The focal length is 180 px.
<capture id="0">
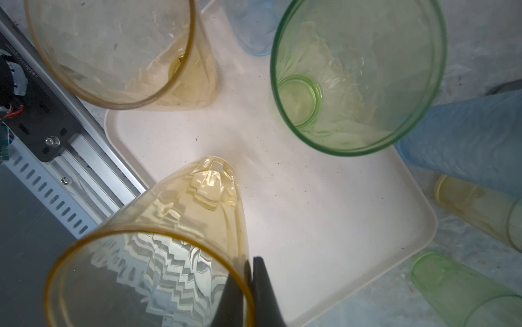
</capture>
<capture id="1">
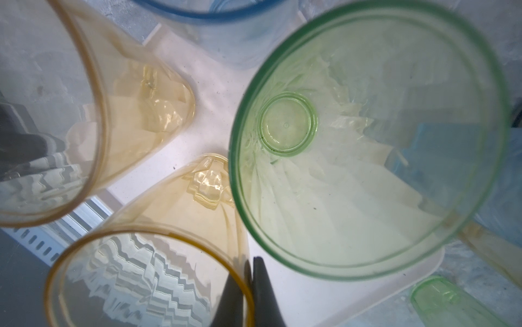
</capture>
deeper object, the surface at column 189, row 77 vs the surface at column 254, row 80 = the surface at column 189, row 77
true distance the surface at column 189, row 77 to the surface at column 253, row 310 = 18.3 cm
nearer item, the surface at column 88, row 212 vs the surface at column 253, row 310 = the surface at column 253, row 310
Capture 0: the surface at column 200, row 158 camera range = 23.8 cm
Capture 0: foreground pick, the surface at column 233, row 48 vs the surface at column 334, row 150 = the surface at column 334, row 150
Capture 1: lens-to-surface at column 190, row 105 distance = 17.6 cm
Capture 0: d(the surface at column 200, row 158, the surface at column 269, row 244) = 14.6 cm
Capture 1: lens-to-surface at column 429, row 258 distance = 23.3 cm
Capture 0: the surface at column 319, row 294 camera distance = 27.0 cm
